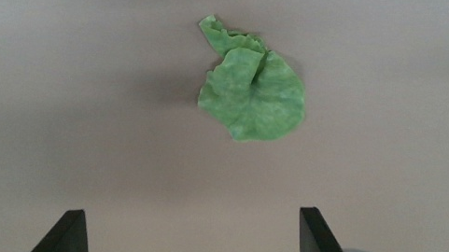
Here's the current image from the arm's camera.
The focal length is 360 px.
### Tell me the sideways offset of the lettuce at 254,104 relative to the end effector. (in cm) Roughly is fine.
5 centimeters right.

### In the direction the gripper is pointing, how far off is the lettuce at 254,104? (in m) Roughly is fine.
About 0.21 meters.

